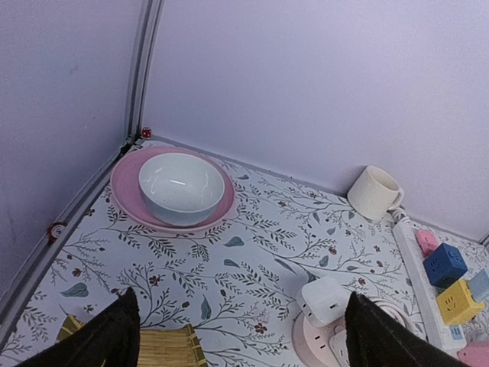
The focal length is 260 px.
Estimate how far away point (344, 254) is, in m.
0.417
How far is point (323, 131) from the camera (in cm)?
52.3
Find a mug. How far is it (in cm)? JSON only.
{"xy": [376, 194], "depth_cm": 49.3}
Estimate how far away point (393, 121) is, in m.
0.490
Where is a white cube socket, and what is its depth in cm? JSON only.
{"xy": [323, 298], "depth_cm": 27.9}
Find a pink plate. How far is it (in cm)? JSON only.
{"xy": [126, 194], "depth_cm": 35.2}
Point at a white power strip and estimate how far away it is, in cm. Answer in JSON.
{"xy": [440, 336], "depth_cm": 27.7}
